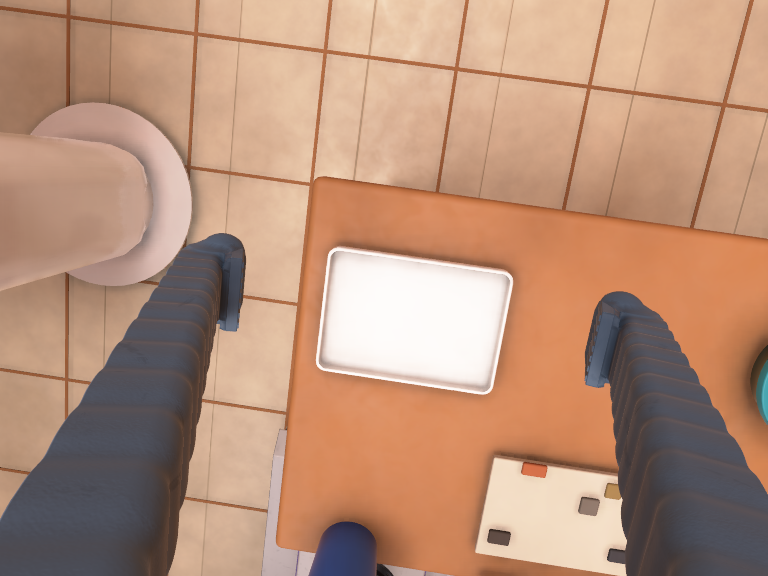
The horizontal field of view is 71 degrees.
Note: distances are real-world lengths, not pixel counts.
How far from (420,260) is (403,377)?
11.6 cm

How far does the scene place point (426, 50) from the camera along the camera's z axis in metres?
1.207

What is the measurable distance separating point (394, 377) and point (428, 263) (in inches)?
4.54

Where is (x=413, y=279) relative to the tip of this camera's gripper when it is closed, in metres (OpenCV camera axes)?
(0.010, -0.016, 0.201)

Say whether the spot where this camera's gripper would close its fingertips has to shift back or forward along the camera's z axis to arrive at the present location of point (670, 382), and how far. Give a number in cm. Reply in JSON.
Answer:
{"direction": "back", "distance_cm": 13.0}

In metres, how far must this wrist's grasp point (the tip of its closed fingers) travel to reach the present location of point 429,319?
0.211

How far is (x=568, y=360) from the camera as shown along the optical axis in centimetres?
51.4

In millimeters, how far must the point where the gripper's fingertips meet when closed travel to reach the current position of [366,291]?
209

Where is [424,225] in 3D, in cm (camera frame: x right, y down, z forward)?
(3.7, -5.8, 49.5)

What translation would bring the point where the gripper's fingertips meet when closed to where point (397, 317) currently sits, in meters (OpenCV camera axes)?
(-0.005, 0.020, 0.209)

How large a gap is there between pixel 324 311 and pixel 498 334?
0.539ft

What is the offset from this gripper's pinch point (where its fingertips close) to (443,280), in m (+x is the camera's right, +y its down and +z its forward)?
(0.038, -0.015, 0.199)

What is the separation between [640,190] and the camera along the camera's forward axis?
4.083ft

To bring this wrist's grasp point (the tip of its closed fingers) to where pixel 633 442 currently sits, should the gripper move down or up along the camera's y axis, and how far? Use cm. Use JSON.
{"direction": "down", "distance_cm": 3.6}

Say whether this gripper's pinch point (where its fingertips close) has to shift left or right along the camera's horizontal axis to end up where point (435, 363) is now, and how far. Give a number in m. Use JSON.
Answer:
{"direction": "right", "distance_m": 0.032}

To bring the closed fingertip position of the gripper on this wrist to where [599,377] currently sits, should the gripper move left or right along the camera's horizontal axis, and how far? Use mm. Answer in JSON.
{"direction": "right", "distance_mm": 87}

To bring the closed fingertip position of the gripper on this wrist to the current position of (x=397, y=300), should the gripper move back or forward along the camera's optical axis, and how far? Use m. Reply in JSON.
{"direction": "forward", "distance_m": 0.206}

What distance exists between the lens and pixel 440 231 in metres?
0.495

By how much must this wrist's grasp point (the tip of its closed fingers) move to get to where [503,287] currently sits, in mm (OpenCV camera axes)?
(93, -9, 196)

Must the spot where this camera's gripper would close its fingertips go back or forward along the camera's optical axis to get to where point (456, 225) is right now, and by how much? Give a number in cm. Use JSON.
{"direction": "forward", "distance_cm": 19.0}
